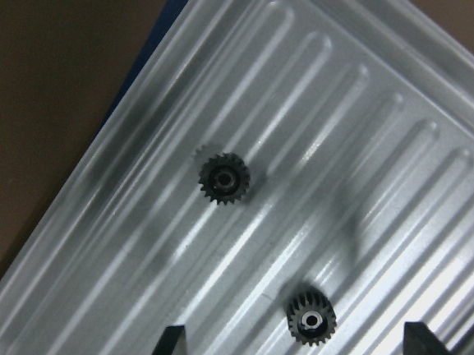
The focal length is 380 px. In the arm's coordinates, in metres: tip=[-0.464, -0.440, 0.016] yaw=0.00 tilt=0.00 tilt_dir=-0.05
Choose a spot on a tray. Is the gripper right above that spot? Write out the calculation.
Tray: at (394, 164)
Going straight down, the gripper lands at: (292, 328)
Offset right in the image ≈ 0.047 m
Offset up in the image ≈ 0.072 m
Image right, in the arm's axes = (cos(yaw), sin(yaw)) = (cos(0.00), sin(0.00)) = (1.000, 0.000)
Image up, in the arm's axes = (-sin(yaw), cos(yaw)) = (0.000, 1.000)
Move = offset right × image right + offset up × image up = 0.047 × (1.000, 0.000) + 0.072 × (0.000, 1.000) = (0.047, 0.072) m
New position = tip + move = (-0.464, -0.440) + (0.047, 0.072) = (-0.417, -0.368) m
Length of the move = √(0.047² + 0.072²) = 0.086 m
Lined up (within 0.02 m)? 0.086 ≥ 0.02, so no
